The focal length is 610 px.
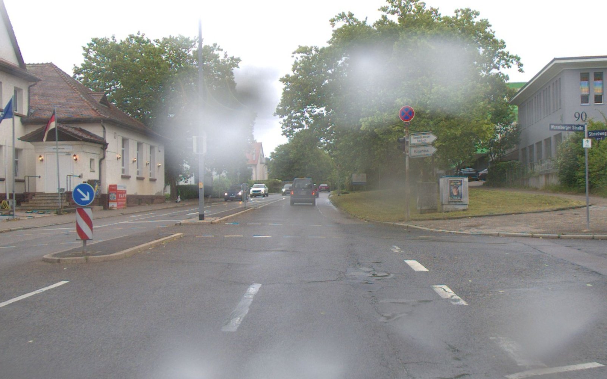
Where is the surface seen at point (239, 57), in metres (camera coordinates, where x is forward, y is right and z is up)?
(57.88, -6.06, 11.93)

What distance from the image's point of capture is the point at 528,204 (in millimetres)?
25809

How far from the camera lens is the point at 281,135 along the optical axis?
47.2 metres

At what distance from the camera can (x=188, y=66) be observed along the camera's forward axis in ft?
172

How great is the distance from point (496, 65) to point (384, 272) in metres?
49.0

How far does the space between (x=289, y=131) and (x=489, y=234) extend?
30593 mm

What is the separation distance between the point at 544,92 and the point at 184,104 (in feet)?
105

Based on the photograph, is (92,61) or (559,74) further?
(92,61)

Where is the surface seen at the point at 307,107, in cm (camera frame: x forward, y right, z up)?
(4435, 28, 569)

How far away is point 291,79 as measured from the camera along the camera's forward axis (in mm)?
42791

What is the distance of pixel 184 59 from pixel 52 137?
72.6 ft

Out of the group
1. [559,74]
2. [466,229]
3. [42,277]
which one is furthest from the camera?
[559,74]

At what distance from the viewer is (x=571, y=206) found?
79.8 ft

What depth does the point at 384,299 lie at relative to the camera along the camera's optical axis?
27.3ft

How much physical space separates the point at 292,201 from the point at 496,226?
73.9 ft

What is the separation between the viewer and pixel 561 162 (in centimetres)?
3585

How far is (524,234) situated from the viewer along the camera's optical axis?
17.6 meters

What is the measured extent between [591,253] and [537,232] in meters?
4.63

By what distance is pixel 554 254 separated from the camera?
12984 millimetres

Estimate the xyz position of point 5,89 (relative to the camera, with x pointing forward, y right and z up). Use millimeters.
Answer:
(36041, -17350, 5544)

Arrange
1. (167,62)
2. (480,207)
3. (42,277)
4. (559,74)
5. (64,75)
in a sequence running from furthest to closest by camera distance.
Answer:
(167,62) → (64,75) → (559,74) → (480,207) → (42,277)

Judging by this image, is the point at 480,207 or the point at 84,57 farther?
the point at 84,57

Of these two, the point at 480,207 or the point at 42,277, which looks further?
the point at 480,207
